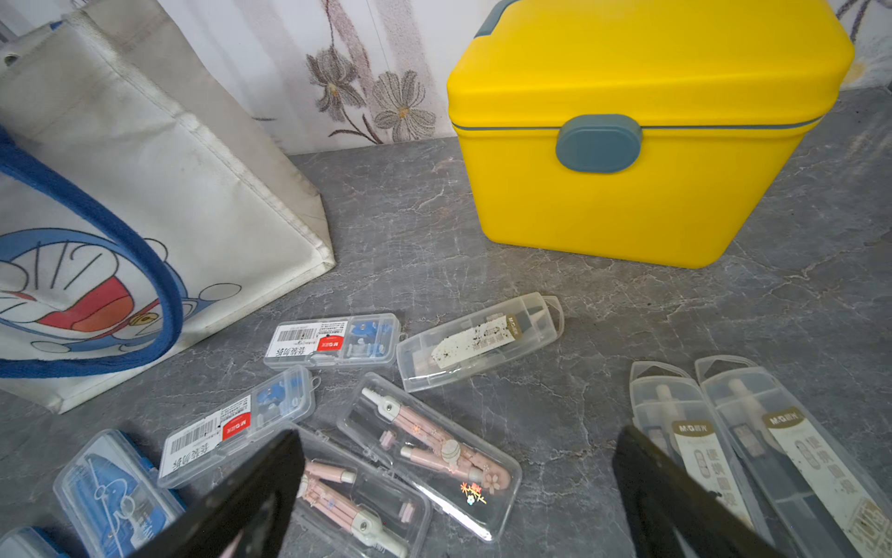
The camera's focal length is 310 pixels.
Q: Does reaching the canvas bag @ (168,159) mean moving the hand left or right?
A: Left!
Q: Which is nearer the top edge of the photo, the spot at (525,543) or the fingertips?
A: The fingertips are nearer the top of the photo than the spot at (525,543).
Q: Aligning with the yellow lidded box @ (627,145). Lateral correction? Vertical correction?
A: It needs 4 in to the right and 3 in up.
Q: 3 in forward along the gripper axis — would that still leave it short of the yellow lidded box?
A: Yep
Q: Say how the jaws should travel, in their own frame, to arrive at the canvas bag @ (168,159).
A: The fingertips will meet the canvas bag @ (168,159) after a gripper-frame move of 8 in to the left, 2 in up and 7 in forward.
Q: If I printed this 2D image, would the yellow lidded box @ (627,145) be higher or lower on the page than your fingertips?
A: The yellow lidded box @ (627,145) is higher in the 2D image.
